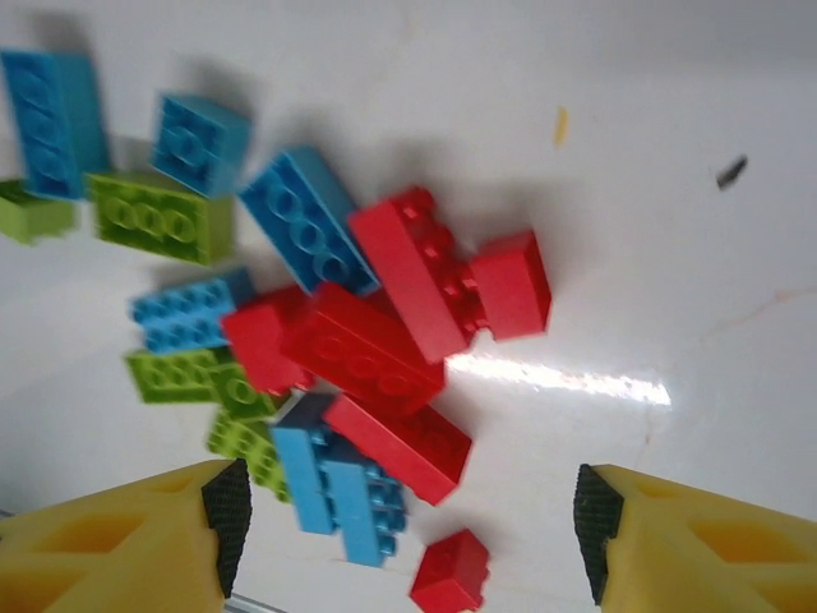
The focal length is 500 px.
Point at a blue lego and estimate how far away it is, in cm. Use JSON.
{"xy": [52, 86], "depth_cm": 21.7}
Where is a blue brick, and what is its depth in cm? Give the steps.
Position in the image: (202, 139)
Edges: (159, 134), (244, 158)
Apparent size = sqrt((244 - 159)^2 + (158 - 134)^2) = 88 px
True size: about 3.6 cm
Distance from the camera = focal length * true size / apparent size = 500 * 3.6 / 88 = 20.5 cm
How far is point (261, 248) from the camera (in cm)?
23.8
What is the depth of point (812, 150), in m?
0.157
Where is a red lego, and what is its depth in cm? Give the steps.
Position in the image: (421, 450)
Edges: (360, 401), (460, 480)
Apparent size = sqrt((460 - 360)^2 + (480 - 401)^2) = 127 px
True size: about 5.5 cm
Distance from the camera = focal length * true size / apparent size = 500 * 5.5 / 127 = 21.7 cm
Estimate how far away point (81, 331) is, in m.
0.302
